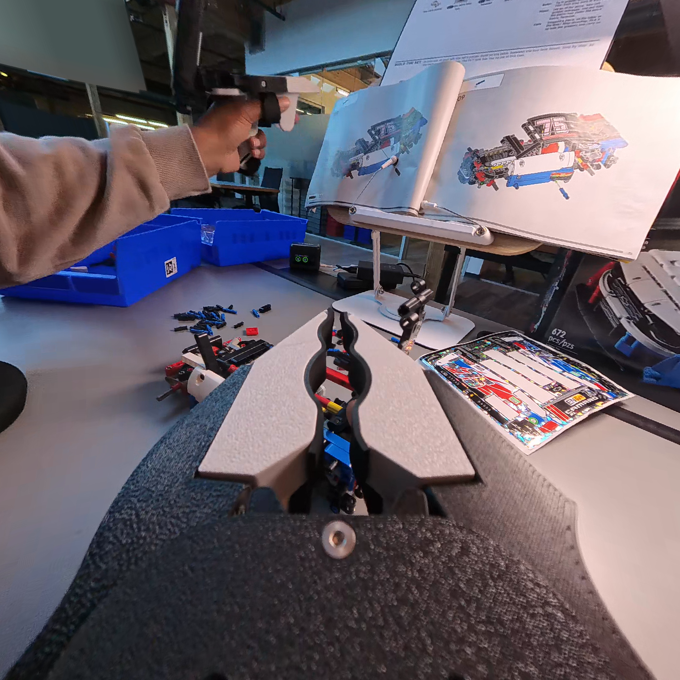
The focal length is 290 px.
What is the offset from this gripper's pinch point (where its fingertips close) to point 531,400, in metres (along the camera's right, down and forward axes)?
(0.206, 0.079, 0.154)

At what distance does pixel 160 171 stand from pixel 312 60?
555.1 cm

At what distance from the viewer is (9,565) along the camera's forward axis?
153 mm

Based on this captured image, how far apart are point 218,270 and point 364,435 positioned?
668 mm

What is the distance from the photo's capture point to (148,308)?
1.461ft

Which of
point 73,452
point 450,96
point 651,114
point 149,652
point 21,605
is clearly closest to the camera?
point 149,652

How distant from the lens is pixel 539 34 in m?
0.359

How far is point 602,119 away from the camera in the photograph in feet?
1.045

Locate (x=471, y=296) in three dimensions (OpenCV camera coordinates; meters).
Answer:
(1.371, -0.450, 2.982)

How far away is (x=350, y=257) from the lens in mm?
4090

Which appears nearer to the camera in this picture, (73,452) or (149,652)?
(149,652)

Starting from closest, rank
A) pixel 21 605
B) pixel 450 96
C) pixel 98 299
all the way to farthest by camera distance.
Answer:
pixel 21 605
pixel 450 96
pixel 98 299

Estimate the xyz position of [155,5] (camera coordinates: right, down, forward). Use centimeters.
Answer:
(-282.4, -511.9, 437.0)

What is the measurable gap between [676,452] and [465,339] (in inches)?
9.82

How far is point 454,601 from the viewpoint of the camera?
0.140 feet

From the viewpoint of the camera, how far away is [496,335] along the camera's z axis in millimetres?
432

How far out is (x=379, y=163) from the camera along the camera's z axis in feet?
1.432

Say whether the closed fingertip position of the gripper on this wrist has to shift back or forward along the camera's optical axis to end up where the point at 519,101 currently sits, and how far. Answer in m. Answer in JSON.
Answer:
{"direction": "forward", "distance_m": 0.194}

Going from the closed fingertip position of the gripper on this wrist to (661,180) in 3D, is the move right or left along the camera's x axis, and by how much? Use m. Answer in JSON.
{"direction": "right", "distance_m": 0.338}

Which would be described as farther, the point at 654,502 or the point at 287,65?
the point at 287,65

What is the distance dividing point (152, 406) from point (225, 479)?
0.253 metres

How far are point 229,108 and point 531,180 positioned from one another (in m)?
0.390

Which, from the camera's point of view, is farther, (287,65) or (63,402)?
(287,65)

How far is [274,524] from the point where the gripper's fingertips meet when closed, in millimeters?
113

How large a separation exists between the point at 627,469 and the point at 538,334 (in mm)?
239

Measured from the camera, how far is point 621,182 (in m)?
0.312

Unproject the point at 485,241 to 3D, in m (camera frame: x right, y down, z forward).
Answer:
(0.185, -0.125, 0.362)
